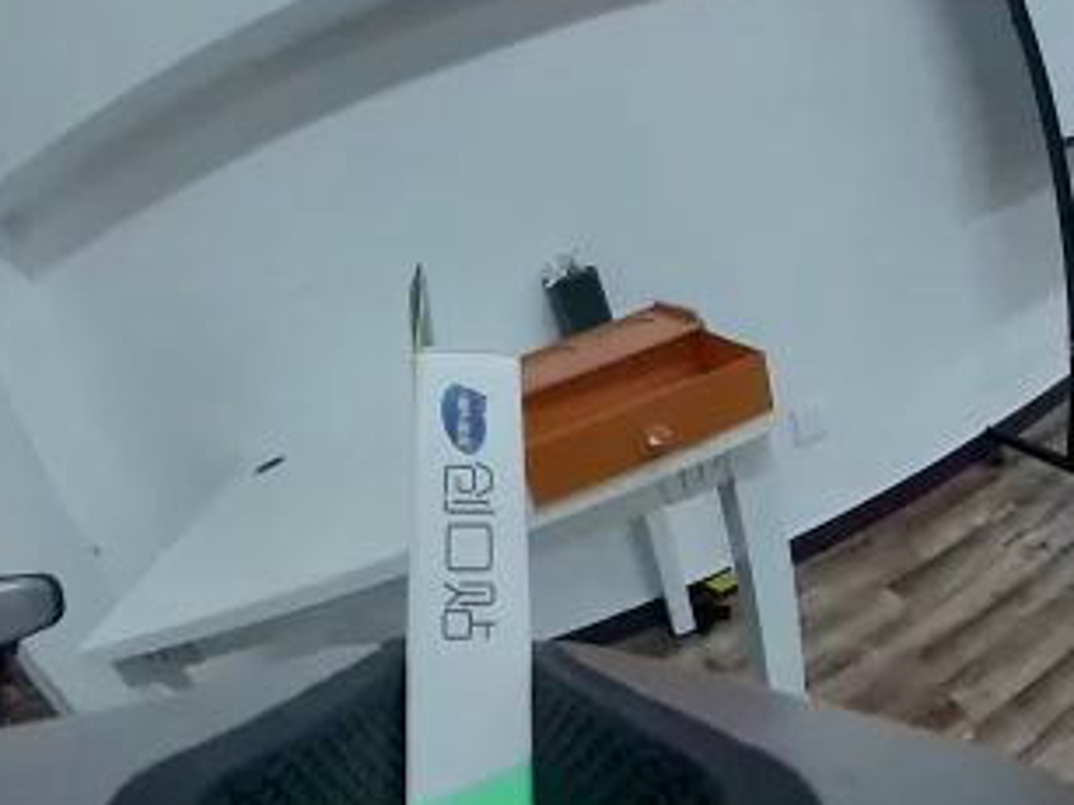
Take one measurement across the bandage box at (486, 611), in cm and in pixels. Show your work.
Physical size ≈ 2.3 cm
Edge pixels: (408, 613), (530, 611)
Apparent size = √((530 - 408)² + (613 - 611)²) = 122 px
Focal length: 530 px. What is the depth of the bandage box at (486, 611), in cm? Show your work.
Depth = focal length · physical size / apparent size = 530 · 2.3 / 122 = 10.0 cm
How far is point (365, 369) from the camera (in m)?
1.098
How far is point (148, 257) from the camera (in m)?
1.023
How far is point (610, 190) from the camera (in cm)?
104.6
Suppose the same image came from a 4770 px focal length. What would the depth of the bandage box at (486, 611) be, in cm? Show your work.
Depth = focal length · physical size / apparent size = 4770 · 2.3 / 122 = 89.9 cm
